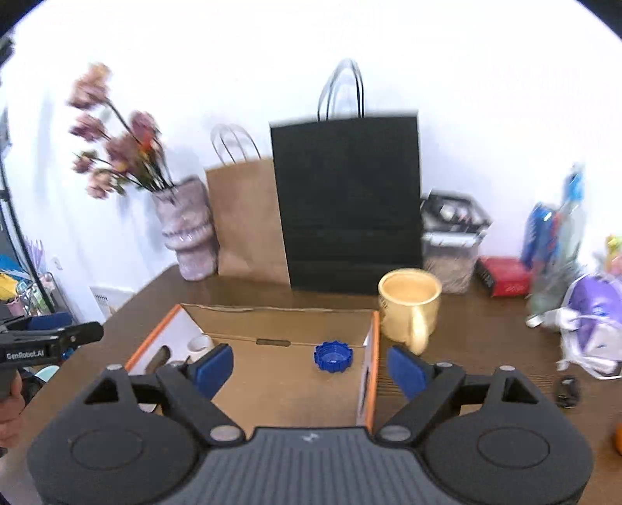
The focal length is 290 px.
Which is farther away in this picture, point [346, 248] or point [198, 173]? Return JSON.
=> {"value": "point [198, 173]"}
Is point [353, 68] less than 0.18 m from the camera? Return JSON.
=> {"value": false}
depth from camera for point [345, 297]
[m] Return JSON.
=> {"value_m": 0.556}
How far into the scene is point [236, 370], counting from the camera? [m] Return JSON.
=> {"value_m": 0.418}
Quick one: depth of point [285, 39]? [m] Return JSON.
=> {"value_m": 0.432}
